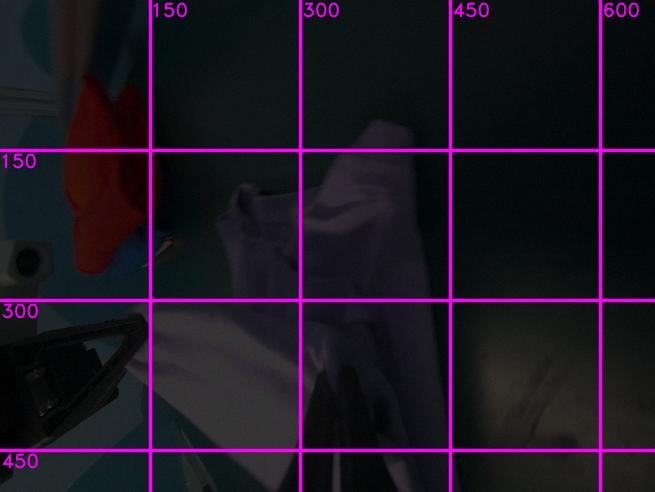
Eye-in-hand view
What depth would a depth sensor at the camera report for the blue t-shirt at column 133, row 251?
40.2 cm
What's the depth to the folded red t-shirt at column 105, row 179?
36.1 cm
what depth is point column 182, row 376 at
19.5 cm
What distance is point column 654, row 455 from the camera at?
9.0 cm
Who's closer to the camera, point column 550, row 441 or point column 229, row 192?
Point column 550, row 441
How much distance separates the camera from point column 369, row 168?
13.1 cm
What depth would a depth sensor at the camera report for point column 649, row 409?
8.9 cm
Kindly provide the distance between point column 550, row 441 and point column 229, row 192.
26.3 cm
